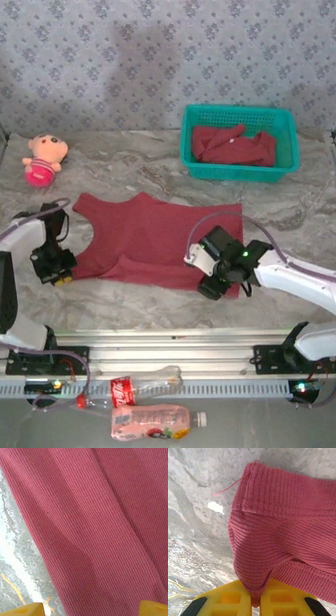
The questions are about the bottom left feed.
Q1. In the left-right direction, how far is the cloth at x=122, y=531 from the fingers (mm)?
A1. 24 mm to the right

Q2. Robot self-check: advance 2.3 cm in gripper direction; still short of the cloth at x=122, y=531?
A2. yes

